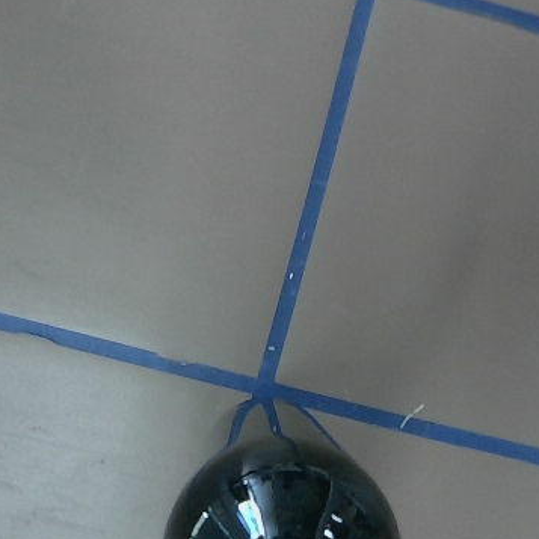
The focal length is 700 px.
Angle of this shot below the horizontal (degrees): 86 degrees
